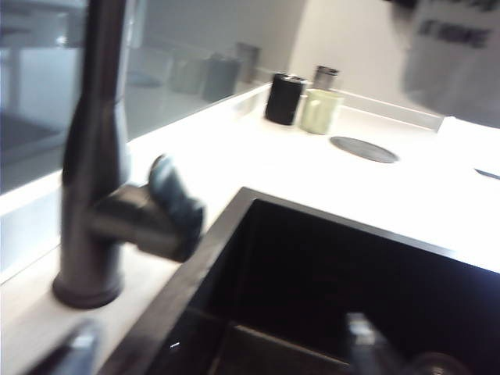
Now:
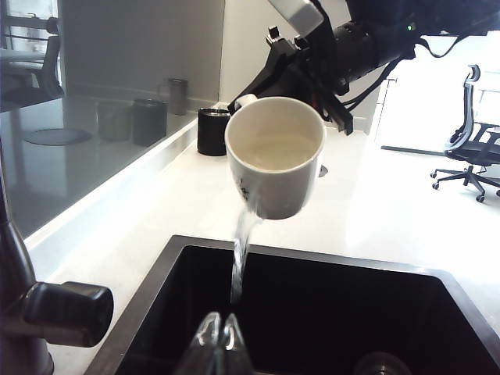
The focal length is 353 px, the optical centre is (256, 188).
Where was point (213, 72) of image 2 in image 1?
[286, 43]
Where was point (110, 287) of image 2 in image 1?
hidden
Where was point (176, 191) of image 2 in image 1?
[240, 149]
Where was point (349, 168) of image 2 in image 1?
[420, 162]
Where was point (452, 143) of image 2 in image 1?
out of view
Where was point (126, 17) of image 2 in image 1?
out of view
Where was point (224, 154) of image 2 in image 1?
[291, 123]
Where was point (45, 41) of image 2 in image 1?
out of view
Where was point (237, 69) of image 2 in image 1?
[309, 46]
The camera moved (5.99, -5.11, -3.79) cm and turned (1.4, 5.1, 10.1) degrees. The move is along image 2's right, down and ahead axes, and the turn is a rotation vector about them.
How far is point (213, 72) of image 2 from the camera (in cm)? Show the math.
In image 1: (286, 43)
Lens distortion: small
With the camera's turn undone = (286, 43) rotated by (-1.4, -5.1, -10.1) degrees = (230, 53)
Shift in y = 53 − 72 = -19 px
Pixels from centre = 53 − 188 = -135 px
Depth = (focal length × move down − pixels from centre × move ahead) ÷ shift = (353 × (-5.11) − (-135) × (-3.79)) ÷ (-19) = (-1803.83 − 511.65) ÷ (-19) = -2315.48 ÷ (-19) = 121.9 cm
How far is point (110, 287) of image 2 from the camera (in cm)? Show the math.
In image 1: hidden, so can't triangulate
Estimated depth ≈ 41.5 cm
